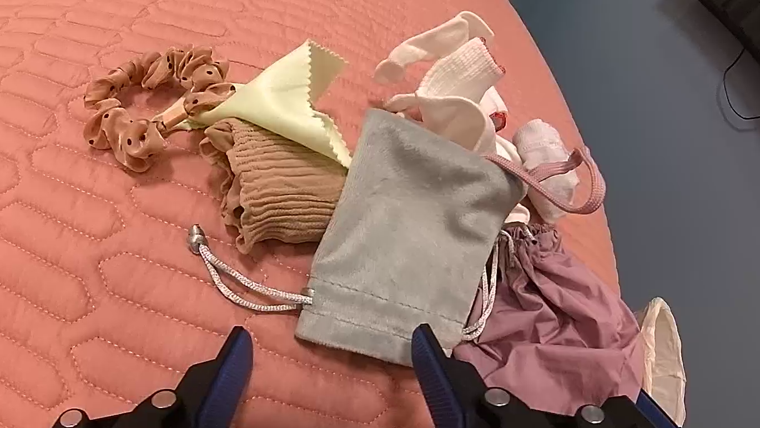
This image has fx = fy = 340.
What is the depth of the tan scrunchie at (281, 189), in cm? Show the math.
Real size: about 4.5 cm
Edge pixels: (236, 246), (283, 137)
Apparent size = sqrt((283 - 236)^2 + (246 - 137)^2) = 119 px
Distance from the camera = focal length * real size / apparent size = 340 * 4.5 / 119 = 12.9 cm
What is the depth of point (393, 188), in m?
0.125
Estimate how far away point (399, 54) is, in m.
0.167
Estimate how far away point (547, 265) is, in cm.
13.9
